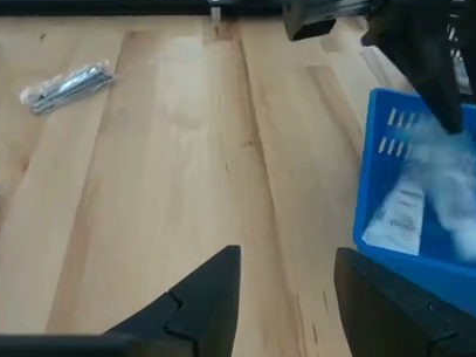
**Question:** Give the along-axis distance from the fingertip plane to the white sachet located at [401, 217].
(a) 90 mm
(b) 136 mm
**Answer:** b

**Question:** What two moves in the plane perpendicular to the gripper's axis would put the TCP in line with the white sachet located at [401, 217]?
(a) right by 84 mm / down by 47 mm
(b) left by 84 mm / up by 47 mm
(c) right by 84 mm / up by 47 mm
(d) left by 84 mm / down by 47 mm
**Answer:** a

